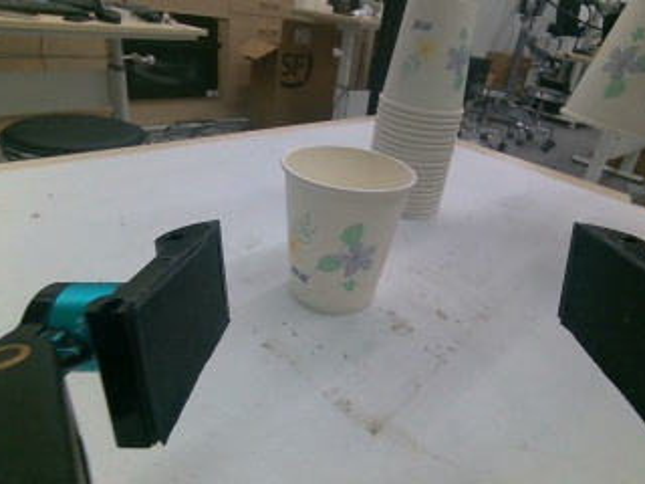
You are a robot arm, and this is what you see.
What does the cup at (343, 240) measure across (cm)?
5.6
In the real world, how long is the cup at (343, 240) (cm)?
10.0
